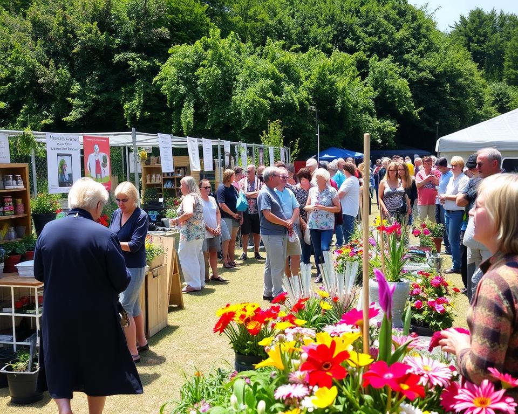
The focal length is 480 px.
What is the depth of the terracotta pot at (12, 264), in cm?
476.2
